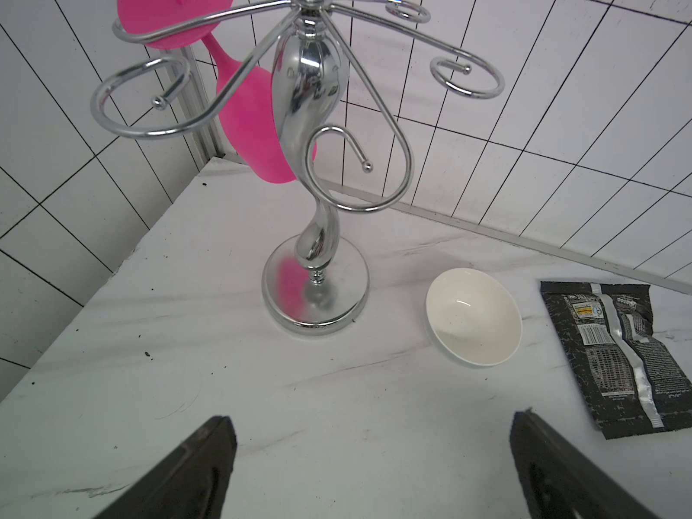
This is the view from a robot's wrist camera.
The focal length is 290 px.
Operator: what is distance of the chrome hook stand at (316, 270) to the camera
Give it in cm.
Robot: 36.5 cm
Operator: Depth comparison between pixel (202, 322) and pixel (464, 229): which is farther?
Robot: Pixel (464, 229)
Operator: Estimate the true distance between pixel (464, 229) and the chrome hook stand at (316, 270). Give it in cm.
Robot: 27.4 cm
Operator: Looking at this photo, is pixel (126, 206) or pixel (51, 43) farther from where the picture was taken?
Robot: Pixel (126, 206)
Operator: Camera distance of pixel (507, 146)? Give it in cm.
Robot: 40.8 cm
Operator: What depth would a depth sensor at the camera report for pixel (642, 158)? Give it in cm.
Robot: 36.3 cm
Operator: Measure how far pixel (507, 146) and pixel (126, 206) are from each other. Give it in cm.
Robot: 55.6 cm
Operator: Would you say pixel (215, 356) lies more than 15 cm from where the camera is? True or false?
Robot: True
